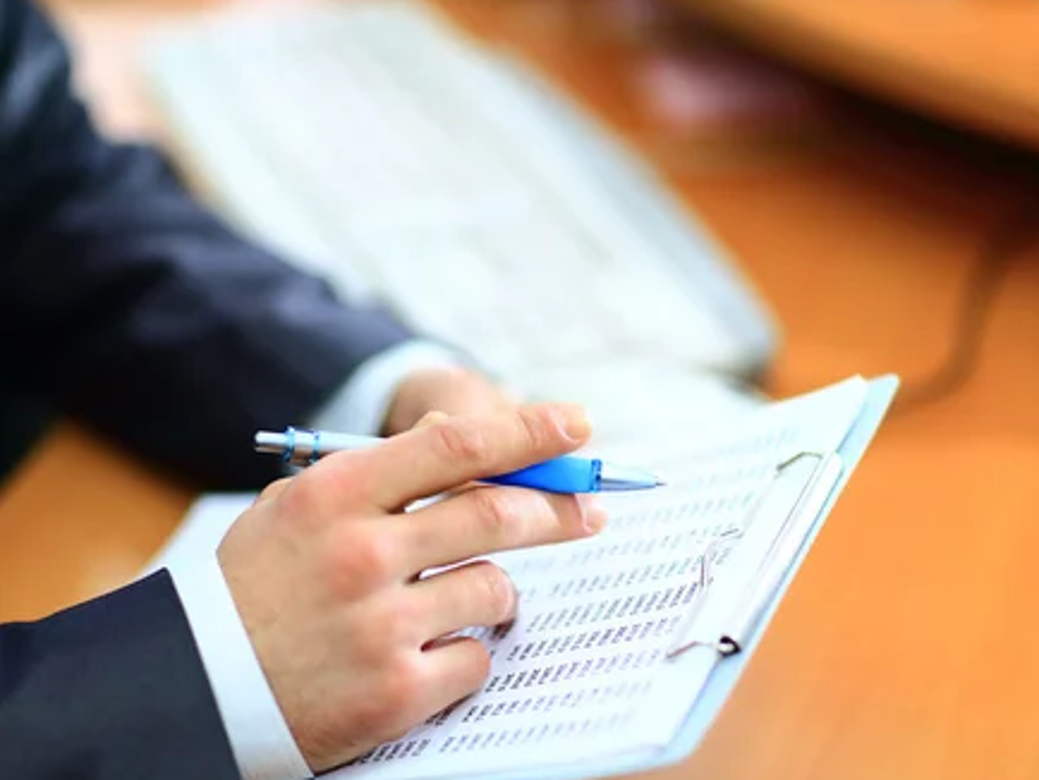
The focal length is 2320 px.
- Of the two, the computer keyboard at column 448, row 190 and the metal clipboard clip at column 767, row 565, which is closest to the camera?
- Should be the metal clipboard clip.
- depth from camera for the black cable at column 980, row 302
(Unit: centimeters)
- Its depth is about 118.1 cm.
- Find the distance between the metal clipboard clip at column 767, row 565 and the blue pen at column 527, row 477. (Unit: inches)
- Around 3.9 in, point to point.
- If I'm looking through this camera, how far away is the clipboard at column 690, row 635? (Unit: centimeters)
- The depth is 78.0 cm.
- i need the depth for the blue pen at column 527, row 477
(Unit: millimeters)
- The depth is 838 mm.
